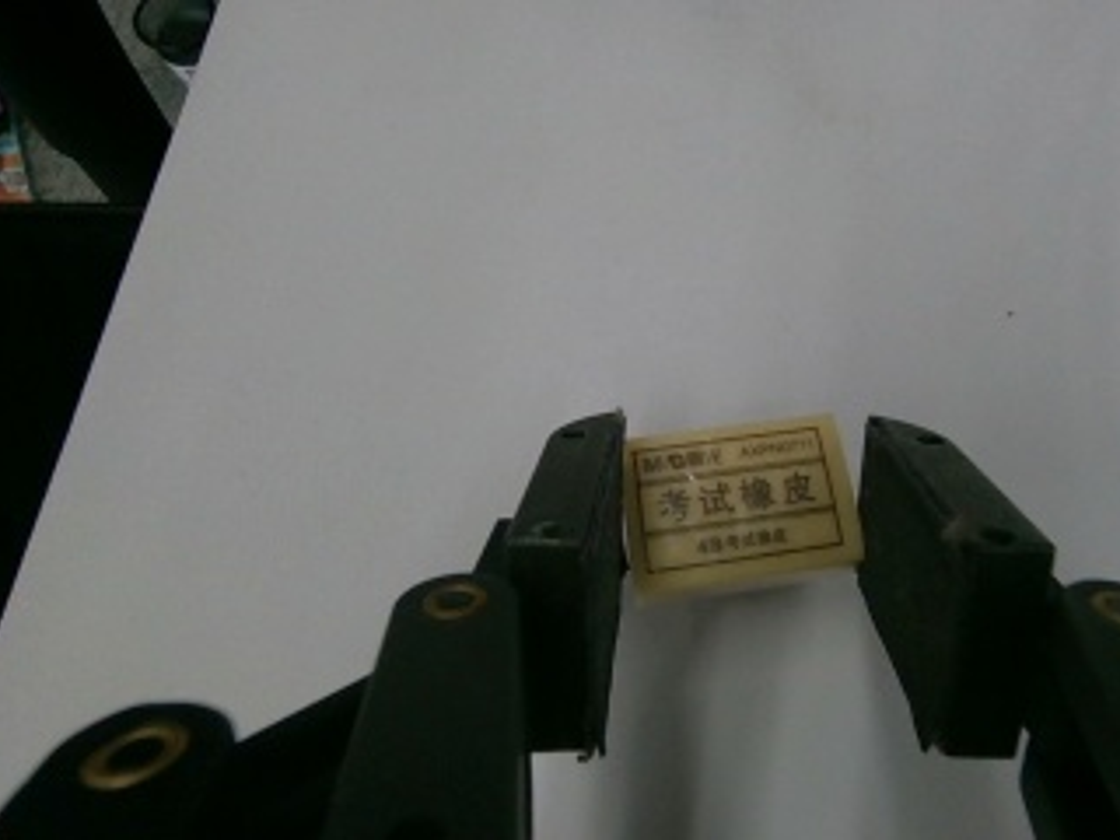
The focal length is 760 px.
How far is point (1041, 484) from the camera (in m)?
0.13
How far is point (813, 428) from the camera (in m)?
0.10
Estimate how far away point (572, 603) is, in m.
0.07
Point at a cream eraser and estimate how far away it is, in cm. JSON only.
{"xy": [743, 516], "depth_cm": 9.3}
